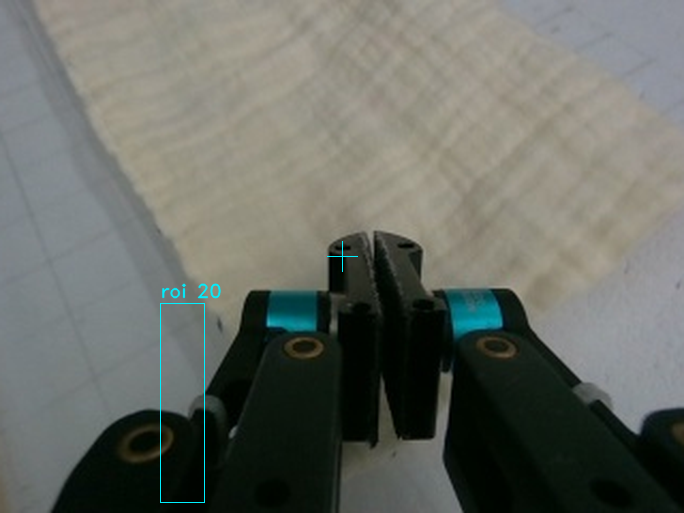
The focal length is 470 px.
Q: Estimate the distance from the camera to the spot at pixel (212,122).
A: 6.2 inches
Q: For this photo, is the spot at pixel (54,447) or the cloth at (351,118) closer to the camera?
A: the spot at pixel (54,447)
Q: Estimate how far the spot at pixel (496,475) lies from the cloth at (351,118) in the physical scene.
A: 4.9 inches
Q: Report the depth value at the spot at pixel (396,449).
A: 4.1 inches
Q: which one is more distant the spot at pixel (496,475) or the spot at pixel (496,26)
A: the spot at pixel (496,26)
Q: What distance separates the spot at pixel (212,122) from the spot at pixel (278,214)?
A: 1.8 inches
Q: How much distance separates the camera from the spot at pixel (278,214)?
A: 5.4 inches
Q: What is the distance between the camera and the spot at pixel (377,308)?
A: 3.1 inches
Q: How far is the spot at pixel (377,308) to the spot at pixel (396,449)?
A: 1.7 inches
